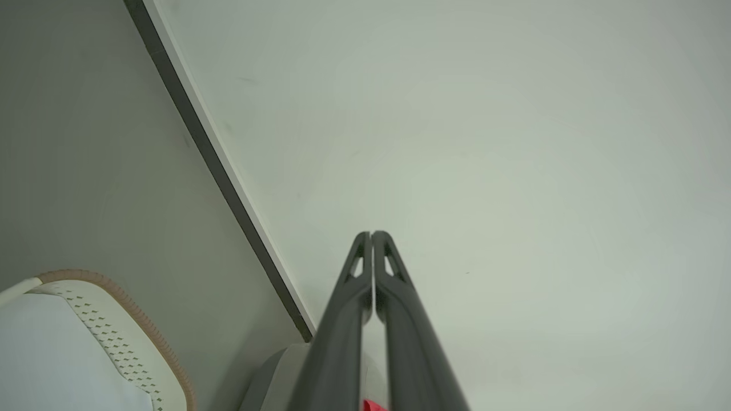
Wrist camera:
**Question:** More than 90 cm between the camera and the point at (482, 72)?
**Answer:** nope

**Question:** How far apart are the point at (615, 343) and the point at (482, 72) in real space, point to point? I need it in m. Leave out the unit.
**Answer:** 0.98

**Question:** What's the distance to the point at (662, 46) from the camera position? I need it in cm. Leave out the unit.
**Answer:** 48

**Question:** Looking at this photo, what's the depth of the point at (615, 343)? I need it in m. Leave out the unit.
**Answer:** 0.88

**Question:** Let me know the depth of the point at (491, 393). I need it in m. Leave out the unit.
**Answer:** 1.08

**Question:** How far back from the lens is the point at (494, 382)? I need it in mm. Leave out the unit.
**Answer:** 1044

